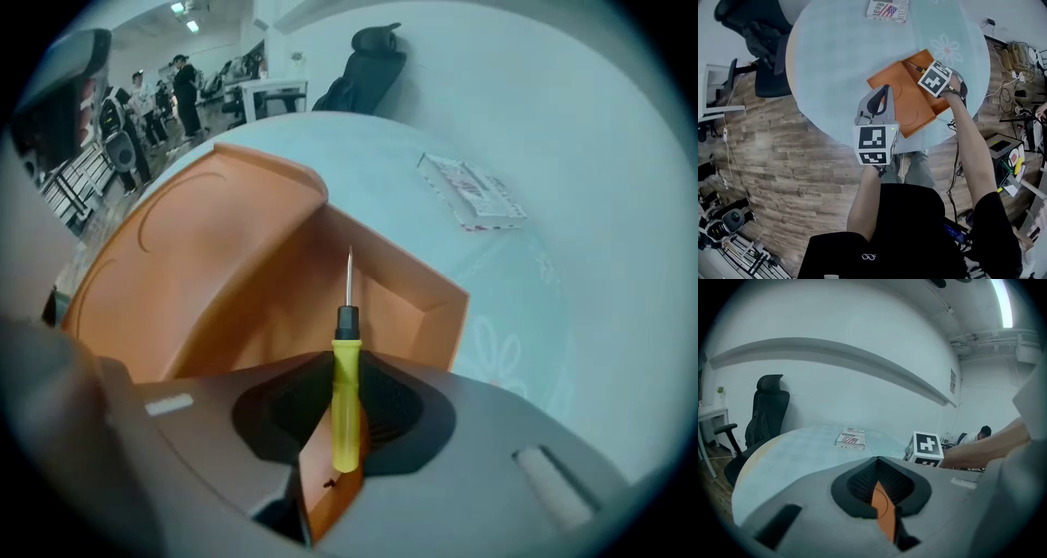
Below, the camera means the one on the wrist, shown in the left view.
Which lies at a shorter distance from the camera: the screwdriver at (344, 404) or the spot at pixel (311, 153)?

The screwdriver at (344, 404) is closer.

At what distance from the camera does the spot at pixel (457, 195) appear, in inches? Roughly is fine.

I'd say 9in.

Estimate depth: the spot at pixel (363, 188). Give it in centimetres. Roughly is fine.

About 25cm.

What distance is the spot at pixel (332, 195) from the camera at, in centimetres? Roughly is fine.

About 23cm.

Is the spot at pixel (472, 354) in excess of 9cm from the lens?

yes

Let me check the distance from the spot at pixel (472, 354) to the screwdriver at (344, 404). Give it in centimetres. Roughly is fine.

Around 16cm, point to point.

